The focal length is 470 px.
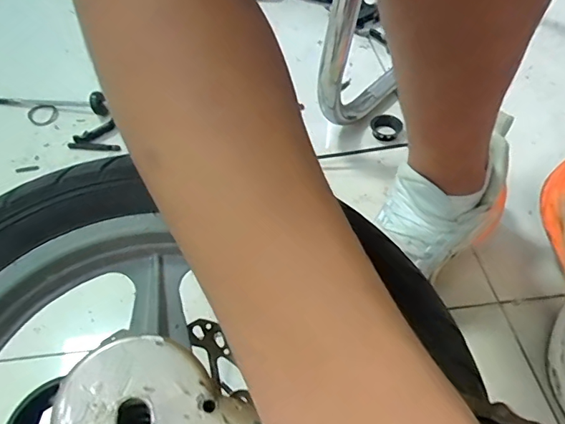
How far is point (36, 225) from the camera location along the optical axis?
0.22m

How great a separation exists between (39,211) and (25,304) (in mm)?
45

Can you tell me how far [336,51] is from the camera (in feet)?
1.67

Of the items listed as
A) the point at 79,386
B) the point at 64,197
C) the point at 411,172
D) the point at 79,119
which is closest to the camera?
the point at 79,386

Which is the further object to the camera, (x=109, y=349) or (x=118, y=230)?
(x=118, y=230)

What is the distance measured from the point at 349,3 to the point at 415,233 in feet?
0.80

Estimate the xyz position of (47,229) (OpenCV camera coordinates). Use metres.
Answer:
(-0.115, 0.009, 0.224)

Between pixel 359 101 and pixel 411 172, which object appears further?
pixel 359 101

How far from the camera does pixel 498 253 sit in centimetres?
51.3

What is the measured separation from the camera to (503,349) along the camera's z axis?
0.45 metres

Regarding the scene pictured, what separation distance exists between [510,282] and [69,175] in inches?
17.25

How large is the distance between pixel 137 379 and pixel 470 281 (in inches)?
16.44

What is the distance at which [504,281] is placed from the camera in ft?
1.63

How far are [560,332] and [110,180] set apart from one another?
1.330ft

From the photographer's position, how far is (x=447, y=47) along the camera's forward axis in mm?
262

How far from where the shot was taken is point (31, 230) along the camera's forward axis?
222 millimetres

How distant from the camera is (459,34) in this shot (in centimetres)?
25.7

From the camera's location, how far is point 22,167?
1.926ft

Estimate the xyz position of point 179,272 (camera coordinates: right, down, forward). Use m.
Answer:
(-0.054, 0.031, 0.241)

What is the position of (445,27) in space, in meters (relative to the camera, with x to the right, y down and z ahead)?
(0.084, -0.096, 0.251)

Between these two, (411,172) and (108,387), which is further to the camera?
(411,172)

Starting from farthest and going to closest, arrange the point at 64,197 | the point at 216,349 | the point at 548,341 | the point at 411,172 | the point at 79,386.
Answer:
1. the point at 548,341
2. the point at 411,172
3. the point at 216,349
4. the point at 64,197
5. the point at 79,386
